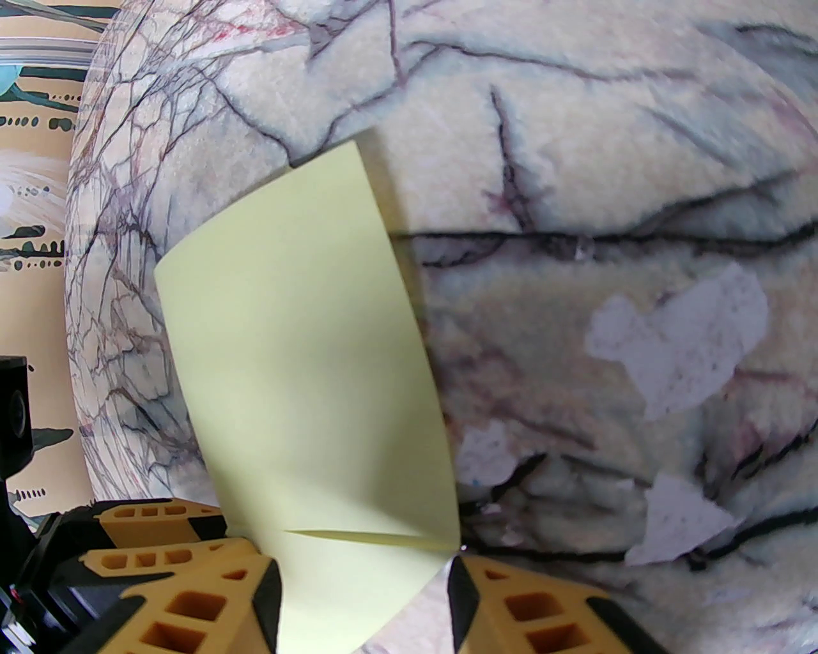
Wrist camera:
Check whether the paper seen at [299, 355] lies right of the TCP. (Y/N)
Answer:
N
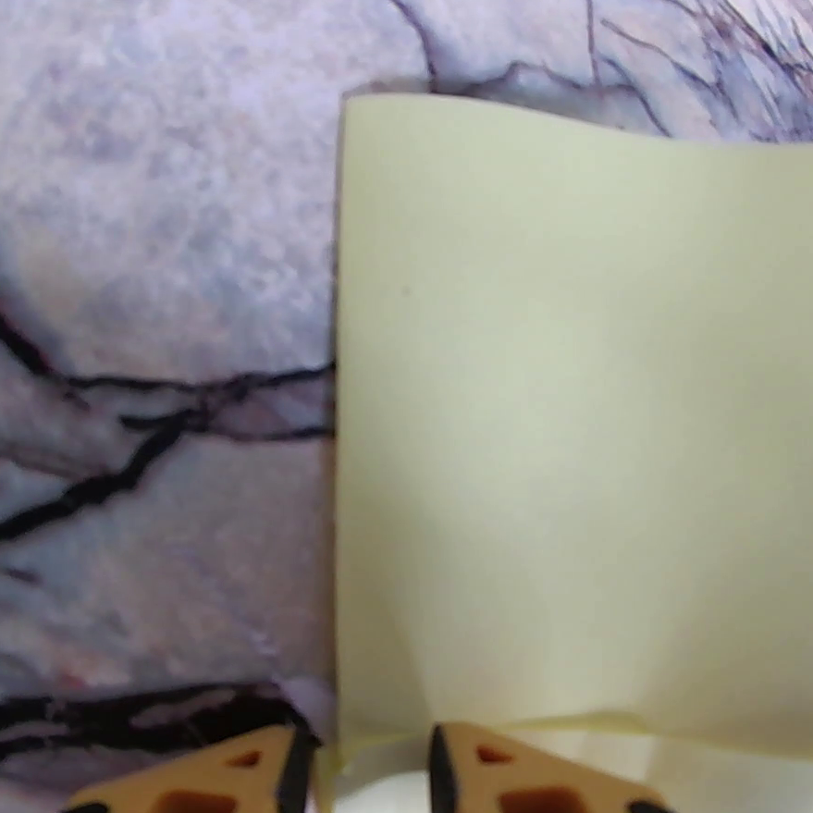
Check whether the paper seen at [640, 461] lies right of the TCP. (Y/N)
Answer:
Y
